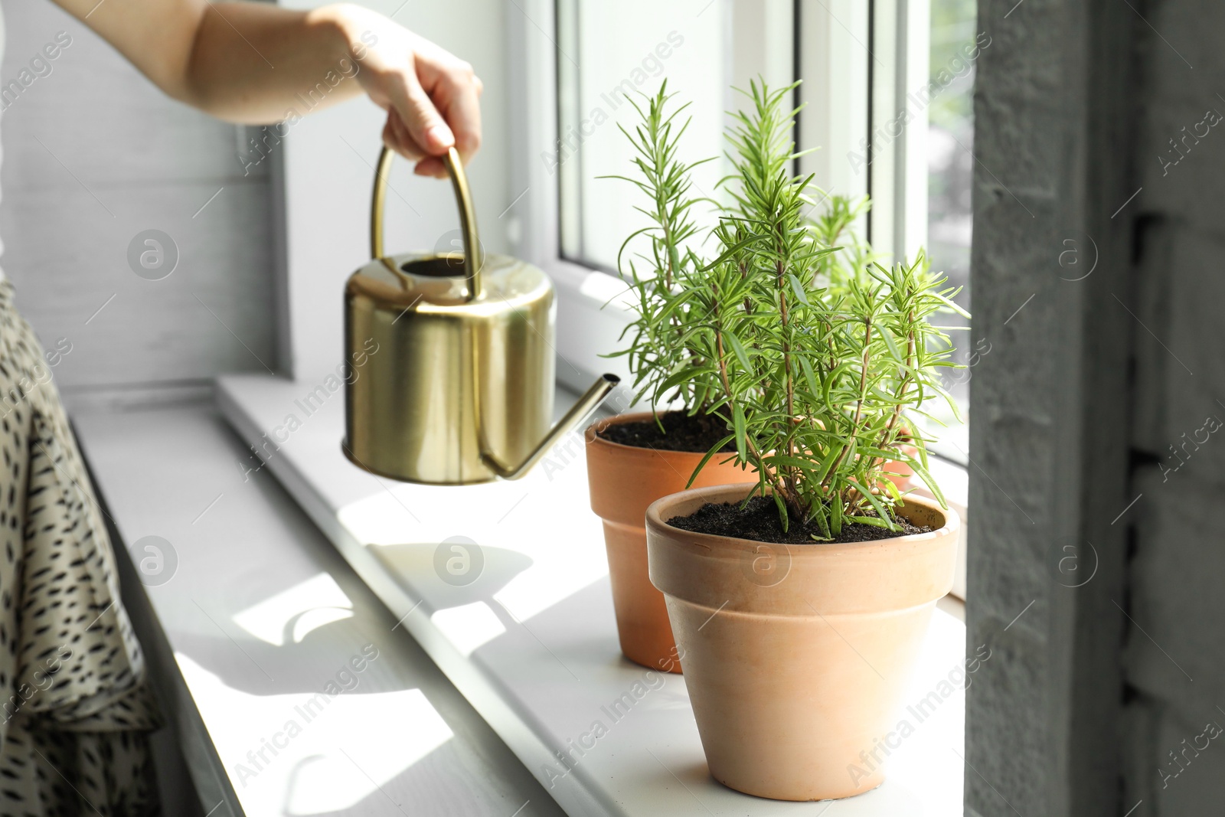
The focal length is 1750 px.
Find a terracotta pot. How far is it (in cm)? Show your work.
Position in the image: (796, 645)
Edge pixels: (743, 485), (801, 799)
Size in pixels = sqrt((801 - 743)^2 + (799 - 485)^2) = 319 px
Actual size: about 15.1 cm
Distance = focal length * actual size / size in pixels = 1750 * 15.1 / 319 = 82.8 cm
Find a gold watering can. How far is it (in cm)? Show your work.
Position in the image: (452, 357)
Edge pixels: (389, 149), (479, 480)
Size in pixels = sqrt((479 - 389)^2 + (480 - 149)^2) = 343 px
Actual size: about 22.5 cm
Distance = focal length * actual size / size in pixels = 1750 * 22.5 / 343 = 114.8 cm
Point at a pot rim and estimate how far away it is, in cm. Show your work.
Position in the image: (818, 549)
Edge pixels: (647, 517), (955, 532)
Size in pixels = sqrt((955 - 647)^2 + (532 - 517)^2) = 308 px
Actual size: about 14.8 cm
Distance = focal length * actual size / size in pixels = 1750 * 14.8 / 308 = 84.1 cm
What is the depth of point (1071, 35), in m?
0.62
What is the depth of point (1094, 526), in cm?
64.1
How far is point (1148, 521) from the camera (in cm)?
63.5
